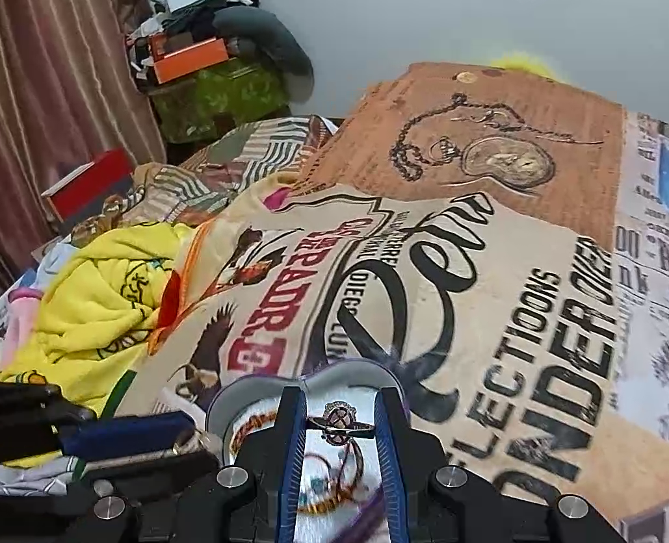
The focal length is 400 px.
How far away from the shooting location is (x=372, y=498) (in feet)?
0.492

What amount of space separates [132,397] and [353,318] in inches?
8.85

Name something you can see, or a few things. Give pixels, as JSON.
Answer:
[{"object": "dark silver ring", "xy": [341, 422]}]

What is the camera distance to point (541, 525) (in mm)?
60

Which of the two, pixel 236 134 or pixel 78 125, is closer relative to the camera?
pixel 236 134

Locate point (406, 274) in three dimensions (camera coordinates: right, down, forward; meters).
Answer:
(0.049, 0.002, 0.270)

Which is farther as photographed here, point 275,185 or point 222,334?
point 275,185

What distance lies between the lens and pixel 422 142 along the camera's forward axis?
53.4 cm

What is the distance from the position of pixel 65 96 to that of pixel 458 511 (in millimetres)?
1967

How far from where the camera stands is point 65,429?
0.420ft

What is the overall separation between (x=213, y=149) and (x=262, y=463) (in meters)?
1.153

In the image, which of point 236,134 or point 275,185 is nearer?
point 275,185

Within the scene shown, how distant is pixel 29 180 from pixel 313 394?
1766mm

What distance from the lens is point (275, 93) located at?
5.358 feet

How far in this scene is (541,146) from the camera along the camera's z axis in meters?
0.499

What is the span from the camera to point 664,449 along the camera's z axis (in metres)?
0.146

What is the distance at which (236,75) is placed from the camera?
143.7 centimetres

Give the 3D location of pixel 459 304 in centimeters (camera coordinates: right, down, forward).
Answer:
(7.8, 2.0, 24.1)
